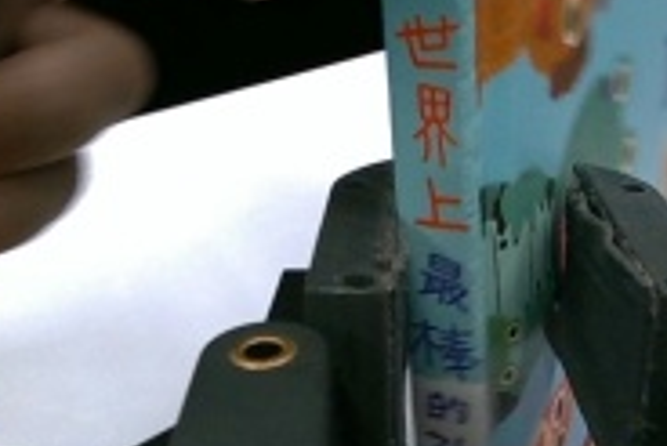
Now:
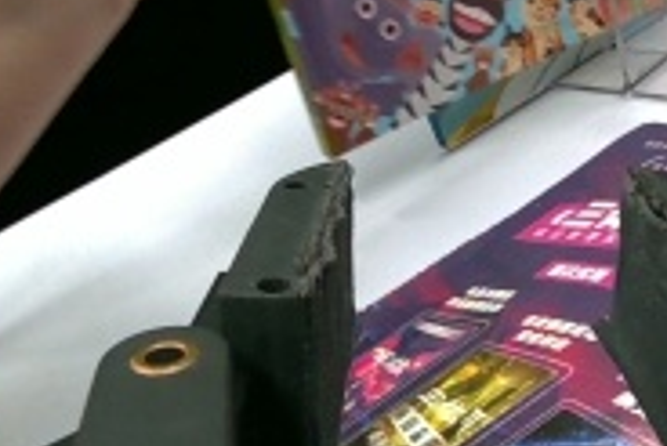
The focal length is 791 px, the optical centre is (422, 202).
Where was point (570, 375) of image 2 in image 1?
out of view
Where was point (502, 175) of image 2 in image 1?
hidden
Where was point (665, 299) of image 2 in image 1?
on the gripper
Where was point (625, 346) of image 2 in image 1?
on the gripper
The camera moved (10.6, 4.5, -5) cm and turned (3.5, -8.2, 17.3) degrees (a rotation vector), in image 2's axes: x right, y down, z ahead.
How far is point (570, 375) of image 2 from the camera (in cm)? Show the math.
Same point in image 1: out of view, so can't triangulate
Estimated depth ≈ 19.9 cm
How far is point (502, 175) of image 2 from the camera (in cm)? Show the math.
Same point in image 1: hidden, so can't triangulate
Estimated depth ≈ 37.9 cm
